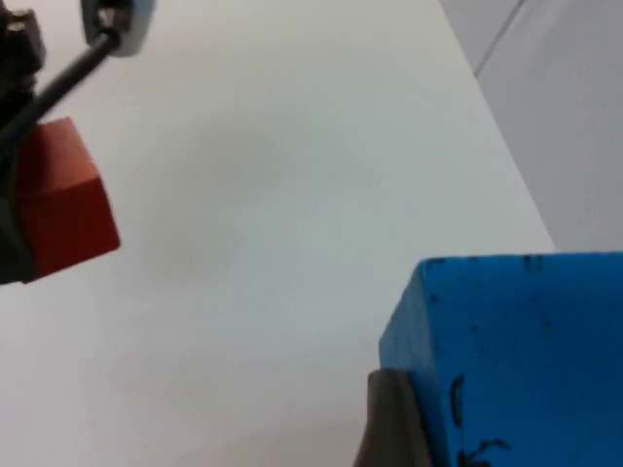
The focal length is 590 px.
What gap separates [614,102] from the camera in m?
0.466

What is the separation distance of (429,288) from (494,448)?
0.025 metres

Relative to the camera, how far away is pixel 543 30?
53.1cm

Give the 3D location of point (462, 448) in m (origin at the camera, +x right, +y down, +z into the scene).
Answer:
(0.021, 0.028, 0.083)

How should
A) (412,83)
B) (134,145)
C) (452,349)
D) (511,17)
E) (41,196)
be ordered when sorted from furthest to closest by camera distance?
(412,83) > (511,17) > (134,145) > (41,196) > (452,349)

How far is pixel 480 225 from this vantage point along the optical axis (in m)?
0.548

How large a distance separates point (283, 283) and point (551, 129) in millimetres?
280

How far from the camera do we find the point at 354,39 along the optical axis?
2.063 feet

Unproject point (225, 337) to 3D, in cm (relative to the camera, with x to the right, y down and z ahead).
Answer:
(-6.4, 6.5, 44.7)

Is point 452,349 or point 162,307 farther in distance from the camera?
point 162,307

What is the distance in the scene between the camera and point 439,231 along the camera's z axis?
1.756ft

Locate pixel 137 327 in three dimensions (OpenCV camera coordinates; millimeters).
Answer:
(-127, 56, 437)

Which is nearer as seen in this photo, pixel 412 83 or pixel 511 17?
pixel 511 17

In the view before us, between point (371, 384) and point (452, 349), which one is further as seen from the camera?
point (371, 384)

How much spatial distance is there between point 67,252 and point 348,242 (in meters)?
0.279

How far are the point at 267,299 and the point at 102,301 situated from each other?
0.402ft

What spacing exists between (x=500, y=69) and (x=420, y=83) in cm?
7.9

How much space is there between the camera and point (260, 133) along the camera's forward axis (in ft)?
1.786

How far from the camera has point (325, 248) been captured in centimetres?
50.2

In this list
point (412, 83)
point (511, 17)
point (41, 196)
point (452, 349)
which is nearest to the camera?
point (452, 349)

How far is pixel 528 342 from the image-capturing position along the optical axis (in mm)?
91

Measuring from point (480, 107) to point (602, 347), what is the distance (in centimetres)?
57.0

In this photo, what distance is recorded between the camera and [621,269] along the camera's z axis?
0.098 metres
